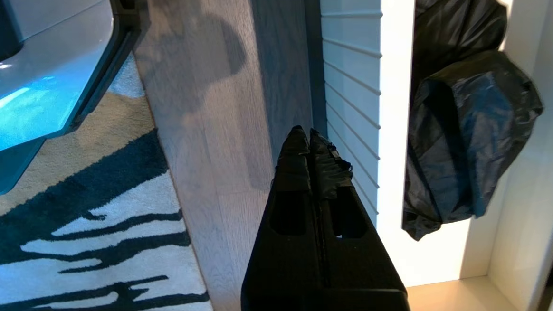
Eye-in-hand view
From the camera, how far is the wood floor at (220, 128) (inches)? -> 23.9 in
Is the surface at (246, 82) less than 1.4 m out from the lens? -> Yes
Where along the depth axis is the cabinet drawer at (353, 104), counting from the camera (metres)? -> 0.220 m
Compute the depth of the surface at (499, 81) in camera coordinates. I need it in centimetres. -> 18.5 cm
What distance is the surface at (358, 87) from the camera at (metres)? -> 0.202 m
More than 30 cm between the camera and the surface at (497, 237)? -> Yes
